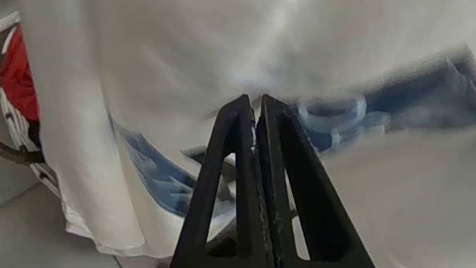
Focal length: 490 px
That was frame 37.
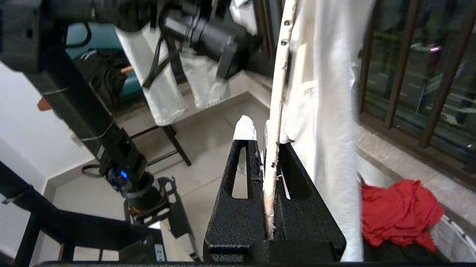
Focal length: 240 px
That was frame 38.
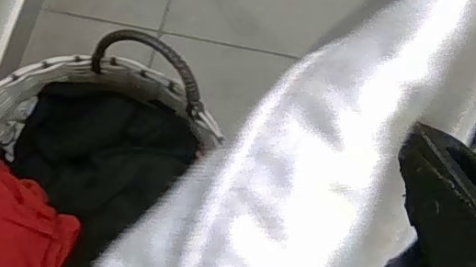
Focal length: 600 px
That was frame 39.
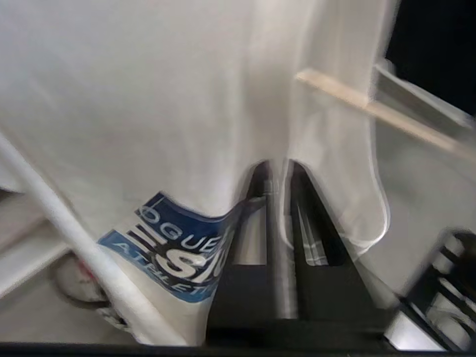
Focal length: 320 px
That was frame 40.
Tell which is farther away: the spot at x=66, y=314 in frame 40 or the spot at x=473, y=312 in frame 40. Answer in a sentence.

Between the spot at x=66, y=314 in frame 40 and the spot at x=473, y=312 in frame 40, the greater distance from the camera belongs to the spot at x=66, y=314 in frame 40.

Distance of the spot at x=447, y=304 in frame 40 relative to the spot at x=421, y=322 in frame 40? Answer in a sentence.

The vector from the spot at x=421, y=322 in frame 40 to the spot at x=447, y=304 in frame 40 has a length of 2.8 inches.

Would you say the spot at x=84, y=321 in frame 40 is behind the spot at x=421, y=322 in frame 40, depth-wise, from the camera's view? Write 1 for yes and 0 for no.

1

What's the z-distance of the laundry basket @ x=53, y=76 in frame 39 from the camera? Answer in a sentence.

Relative to the camera, the laundry basket @ x=53, y=76 in frame 39 sits at a depth of 27.9 inches.

